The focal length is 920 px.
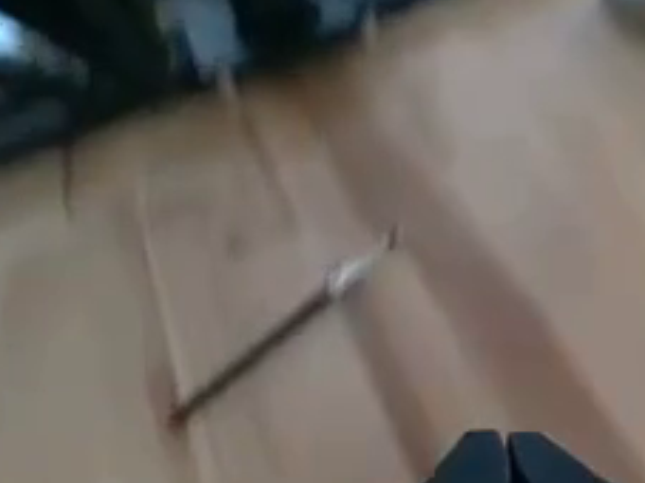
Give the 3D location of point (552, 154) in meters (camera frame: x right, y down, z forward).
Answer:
(0.130, -0.049, 0.513)

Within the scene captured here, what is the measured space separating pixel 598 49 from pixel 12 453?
40.9 centimetres

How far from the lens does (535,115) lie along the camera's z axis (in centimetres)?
54.3

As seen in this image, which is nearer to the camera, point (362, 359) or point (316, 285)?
point (362, 359)

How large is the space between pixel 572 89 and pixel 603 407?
0.776ft

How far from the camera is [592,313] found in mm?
423

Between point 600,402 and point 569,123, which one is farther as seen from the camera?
point 569,123

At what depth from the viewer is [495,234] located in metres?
0.480

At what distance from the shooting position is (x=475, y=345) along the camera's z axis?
0.429 meters

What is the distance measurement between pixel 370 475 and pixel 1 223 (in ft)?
1.097

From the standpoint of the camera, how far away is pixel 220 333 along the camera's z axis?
0.485 m

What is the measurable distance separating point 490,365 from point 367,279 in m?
0.091

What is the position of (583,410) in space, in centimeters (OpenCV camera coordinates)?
(11.3, 7.3, 38.6)

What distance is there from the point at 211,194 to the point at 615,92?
0.818 feet

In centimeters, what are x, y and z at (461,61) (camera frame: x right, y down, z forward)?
(9.3, -11.7, 60.7)

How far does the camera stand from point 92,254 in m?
0.564

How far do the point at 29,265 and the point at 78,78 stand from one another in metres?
0.145

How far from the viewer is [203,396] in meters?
0.455

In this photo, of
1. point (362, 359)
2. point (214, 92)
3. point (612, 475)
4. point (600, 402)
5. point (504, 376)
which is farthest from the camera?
point (214, 92)

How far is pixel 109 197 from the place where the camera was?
602mm

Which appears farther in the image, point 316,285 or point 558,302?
point 316,285

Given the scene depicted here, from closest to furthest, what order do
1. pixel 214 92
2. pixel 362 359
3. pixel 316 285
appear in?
pixel 362 359, pixel 316 285, pixel 214 92

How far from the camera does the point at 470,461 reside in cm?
9.3
